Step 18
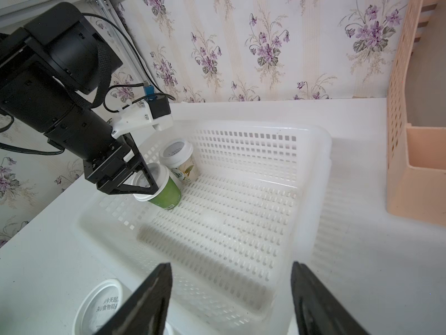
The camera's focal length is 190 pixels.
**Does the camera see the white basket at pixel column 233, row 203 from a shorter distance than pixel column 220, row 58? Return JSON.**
{"answer": true}

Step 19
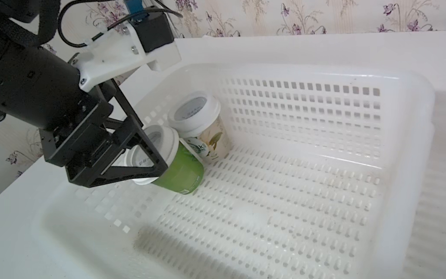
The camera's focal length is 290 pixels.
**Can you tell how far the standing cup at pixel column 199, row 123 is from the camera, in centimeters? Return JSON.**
{"answer_cm": 38.7}

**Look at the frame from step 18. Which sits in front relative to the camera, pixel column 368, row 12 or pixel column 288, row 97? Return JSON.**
{"answer": "pixel column 368, row 12"}

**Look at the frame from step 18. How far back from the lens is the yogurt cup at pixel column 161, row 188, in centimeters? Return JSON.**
{"answer_cm": 34.5}

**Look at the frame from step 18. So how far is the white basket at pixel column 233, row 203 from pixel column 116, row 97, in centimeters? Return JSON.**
{"answer_cm": 65.9}

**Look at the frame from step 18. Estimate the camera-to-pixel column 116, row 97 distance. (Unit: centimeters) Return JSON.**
{"answer_cm": 73.6}

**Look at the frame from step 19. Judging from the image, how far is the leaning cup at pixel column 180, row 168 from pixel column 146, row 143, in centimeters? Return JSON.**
{"answer_cm": 7.6}

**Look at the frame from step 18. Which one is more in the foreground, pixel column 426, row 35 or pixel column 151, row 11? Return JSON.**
{"answer": "pixel column 426, row 35"}

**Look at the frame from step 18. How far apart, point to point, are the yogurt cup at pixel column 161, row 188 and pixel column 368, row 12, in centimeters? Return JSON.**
{"answer_cm": 53.0}

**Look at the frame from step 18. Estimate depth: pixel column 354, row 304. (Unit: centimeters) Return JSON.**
{"answer_cm": 20.9}

